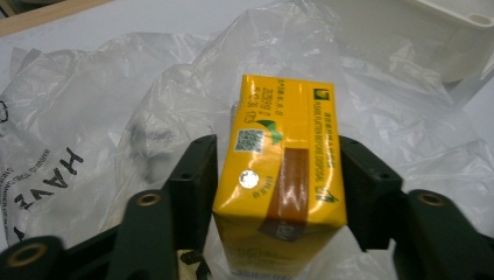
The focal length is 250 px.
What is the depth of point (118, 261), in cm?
4.7
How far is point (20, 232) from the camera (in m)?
0.131
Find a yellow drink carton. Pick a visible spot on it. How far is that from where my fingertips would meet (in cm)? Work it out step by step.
Where the fingertips would meet: pixel (270, 154), depth ≈ 11.2 cm
Yellow drink carton: pixel (280, 214), depth ≈ 6.9 cm
Ahead = object depth - fingertip depth = 6.9 - 11.2 = -4.3 cm
Right of the fingertips ≈ -0.1 cm
Down from the fingertips ≈ 1.4 cm
Total distance = sqrt(ahead^2 + right^2 + down^2) = sqrt((-4.3)^2 + (-0.1)^2 + 1.4^2) = 4.5 cm
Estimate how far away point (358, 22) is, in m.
0.263
